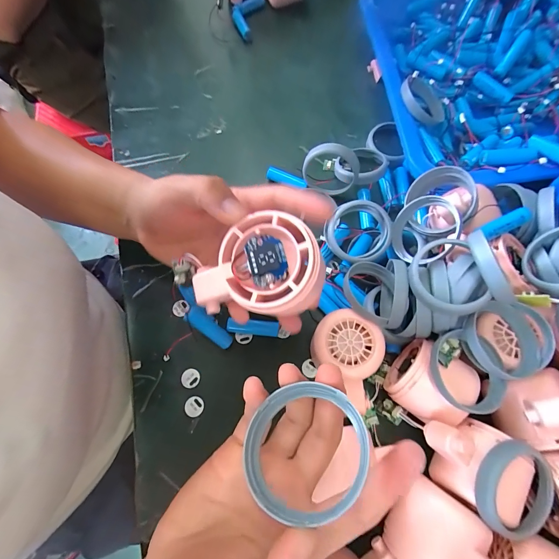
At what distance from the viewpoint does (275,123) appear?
0.379 m

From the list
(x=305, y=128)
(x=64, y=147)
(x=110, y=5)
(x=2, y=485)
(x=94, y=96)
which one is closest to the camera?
(x=2, y=485)

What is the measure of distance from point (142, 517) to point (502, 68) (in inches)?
22.43

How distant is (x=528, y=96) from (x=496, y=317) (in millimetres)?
293

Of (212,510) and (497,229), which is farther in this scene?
(497,229)

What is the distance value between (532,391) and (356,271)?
158 millimetres

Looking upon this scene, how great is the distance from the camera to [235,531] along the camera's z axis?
0.480 feet

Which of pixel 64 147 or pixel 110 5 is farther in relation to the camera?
pixel 110 5

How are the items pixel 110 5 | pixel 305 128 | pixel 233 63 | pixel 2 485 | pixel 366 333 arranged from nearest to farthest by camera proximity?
pixel 2 485
pixel 366 333
pixel 305 128
pixel 233 63
pixel 110 5

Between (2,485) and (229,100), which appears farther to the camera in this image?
(229,100)

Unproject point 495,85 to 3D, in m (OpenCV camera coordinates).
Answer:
(0.250, -0.224, 0.340)

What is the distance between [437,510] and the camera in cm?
19.0

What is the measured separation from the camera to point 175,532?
156mm

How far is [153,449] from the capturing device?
0.853 ft

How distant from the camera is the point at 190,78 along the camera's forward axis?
1.352ft

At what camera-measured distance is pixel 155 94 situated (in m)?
0.401

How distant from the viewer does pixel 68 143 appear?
27.6cm

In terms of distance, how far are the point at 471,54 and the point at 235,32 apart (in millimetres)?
315

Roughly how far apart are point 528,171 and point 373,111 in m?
0.181

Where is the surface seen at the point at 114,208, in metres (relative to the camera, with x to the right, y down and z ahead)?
(-0.127, -0.055, 0.241)

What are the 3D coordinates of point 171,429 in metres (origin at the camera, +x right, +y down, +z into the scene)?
(-0.093, 0.130, 0.264)

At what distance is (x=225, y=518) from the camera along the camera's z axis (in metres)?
0.153

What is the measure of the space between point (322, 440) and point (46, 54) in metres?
0.823
